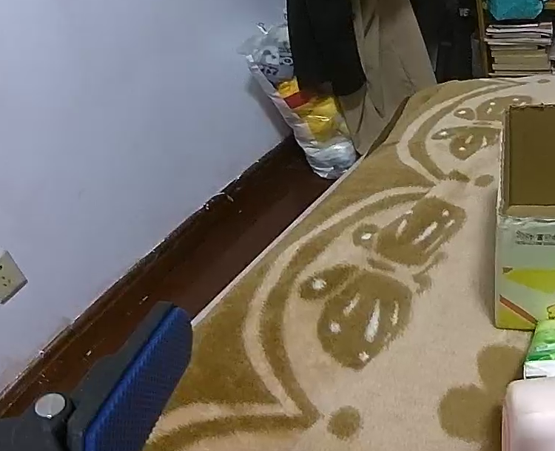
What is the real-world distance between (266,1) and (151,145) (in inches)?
22.18

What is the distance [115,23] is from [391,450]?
106.0 cm

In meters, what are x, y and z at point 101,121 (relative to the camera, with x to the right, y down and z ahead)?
(-0.432, -0.233, 1.024)

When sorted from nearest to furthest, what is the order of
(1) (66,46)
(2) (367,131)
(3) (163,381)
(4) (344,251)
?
(3) (163,381) → (4) (344,251) → (1) (66,46) → (2) (367,131)

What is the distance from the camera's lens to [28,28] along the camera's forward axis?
0.83m

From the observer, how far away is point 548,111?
310 mm

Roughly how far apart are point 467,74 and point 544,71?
0.24 m

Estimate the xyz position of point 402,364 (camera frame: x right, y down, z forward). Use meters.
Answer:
(0.084, 0.100, 0.306)

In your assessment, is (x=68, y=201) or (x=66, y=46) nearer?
(x=66, y=46)

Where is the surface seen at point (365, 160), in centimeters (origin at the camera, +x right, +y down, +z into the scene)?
(11.3, -8.4, 58.0)

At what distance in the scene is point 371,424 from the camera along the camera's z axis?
0.27m

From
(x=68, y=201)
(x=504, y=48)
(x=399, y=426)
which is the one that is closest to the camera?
(x=399, y=426)

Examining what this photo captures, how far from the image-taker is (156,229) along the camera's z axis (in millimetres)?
1210

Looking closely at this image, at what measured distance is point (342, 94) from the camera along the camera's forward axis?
122.0 cm

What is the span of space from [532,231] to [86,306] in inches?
42.45

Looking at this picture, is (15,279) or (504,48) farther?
(504,48)

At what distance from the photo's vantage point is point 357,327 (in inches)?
14.09

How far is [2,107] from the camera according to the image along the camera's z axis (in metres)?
0.84

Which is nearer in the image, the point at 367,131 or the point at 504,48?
the point at 504,48

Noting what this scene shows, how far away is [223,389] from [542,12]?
1.24 m

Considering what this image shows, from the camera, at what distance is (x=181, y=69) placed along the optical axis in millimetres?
1149

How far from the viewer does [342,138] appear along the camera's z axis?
4.329 ft

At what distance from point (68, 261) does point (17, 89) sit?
1.345 feet
